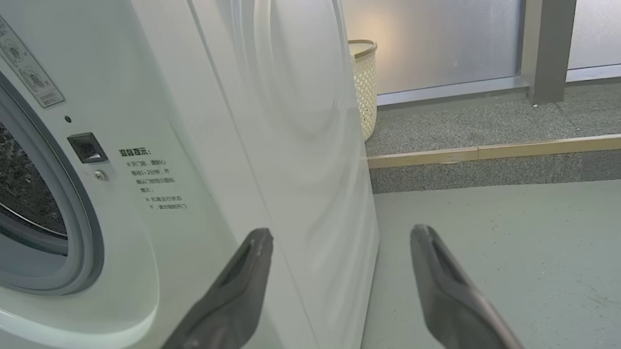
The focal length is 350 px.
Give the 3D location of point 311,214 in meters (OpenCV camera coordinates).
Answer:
(0.000, 0.044, 0.392)

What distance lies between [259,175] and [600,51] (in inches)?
46.45

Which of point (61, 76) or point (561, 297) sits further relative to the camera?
point (561, 297)

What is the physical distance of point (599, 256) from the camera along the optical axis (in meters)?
0.63

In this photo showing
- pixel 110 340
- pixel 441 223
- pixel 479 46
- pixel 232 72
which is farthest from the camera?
pixel 479 46

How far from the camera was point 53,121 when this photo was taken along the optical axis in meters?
0.26

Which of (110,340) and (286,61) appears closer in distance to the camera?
(286,61)

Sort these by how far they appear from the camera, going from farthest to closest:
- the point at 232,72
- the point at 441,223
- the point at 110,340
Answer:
1. the point at 441,223
2. the point at 110,340
3. the point at 232,72

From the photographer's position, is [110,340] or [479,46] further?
[479,46]

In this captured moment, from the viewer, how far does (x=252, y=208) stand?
27.6 cm

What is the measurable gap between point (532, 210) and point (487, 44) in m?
0.58

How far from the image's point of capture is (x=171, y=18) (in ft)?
0.67

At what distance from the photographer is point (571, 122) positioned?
2.795ft

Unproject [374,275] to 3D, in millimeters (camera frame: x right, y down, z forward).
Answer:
(132, 212, 727)

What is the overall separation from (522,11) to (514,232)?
69.5 cm

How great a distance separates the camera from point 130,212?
0.29m

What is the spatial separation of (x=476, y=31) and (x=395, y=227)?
2.248 feet

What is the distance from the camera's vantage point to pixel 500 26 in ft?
3.41

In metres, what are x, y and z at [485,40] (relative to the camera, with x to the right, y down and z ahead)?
(0.545, -0.422, 1.070)

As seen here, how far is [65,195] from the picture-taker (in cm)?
29.7

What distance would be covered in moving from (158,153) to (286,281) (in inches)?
6.47

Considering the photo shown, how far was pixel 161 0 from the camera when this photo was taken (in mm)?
198

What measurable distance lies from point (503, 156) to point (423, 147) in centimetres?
20.1
